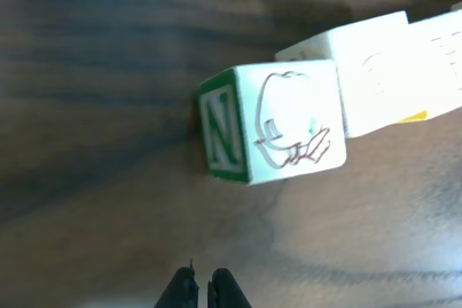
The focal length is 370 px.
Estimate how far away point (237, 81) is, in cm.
8.9
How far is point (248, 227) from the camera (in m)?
0.124
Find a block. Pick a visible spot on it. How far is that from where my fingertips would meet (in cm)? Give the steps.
Where the fingertips would meet: at (200, 288), depth: about 9.5 cm
Block: at (271, 102), depth: about 9.2 cm
Forward = object depth - fingertip depth = 9.2 - 9.5 = -0.3 cm
Right of the fingertips: about 1.8 cm
Down from the fingertips: about -4.7 cm
Total distance = sqrt(forward^2 + right^2 + down^2) = sqrt((-0.3)^2 + 1.8^2 + (-4.7)^2) = 5.0 cm
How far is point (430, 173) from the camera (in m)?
0.153
